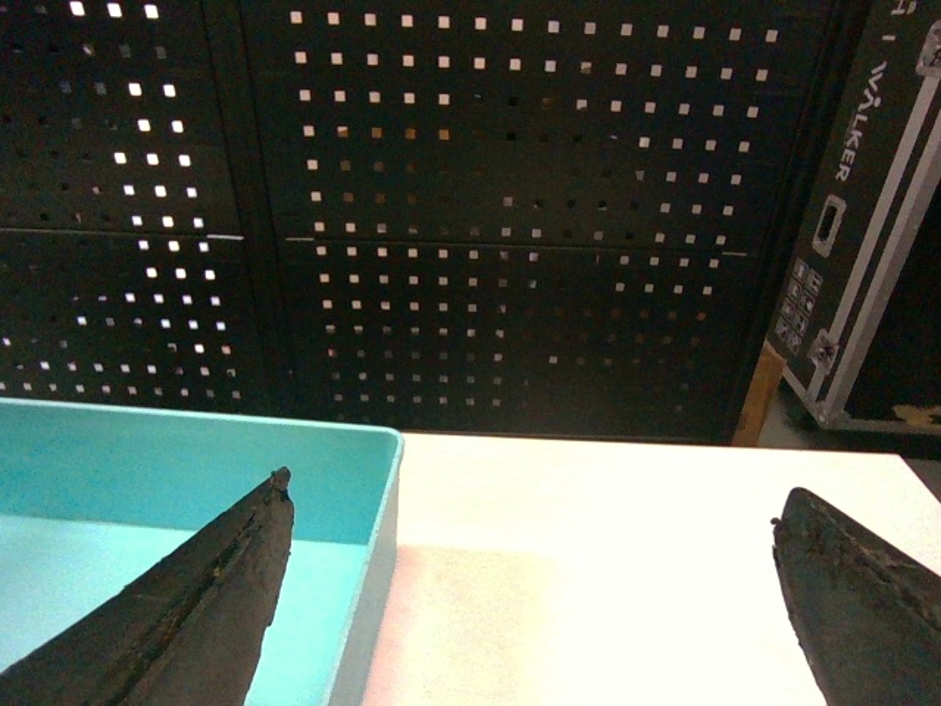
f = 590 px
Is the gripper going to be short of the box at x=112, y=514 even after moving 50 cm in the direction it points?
No.
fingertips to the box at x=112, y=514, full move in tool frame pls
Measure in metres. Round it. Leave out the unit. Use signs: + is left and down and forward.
(+0.28, +0.23, +0.23)
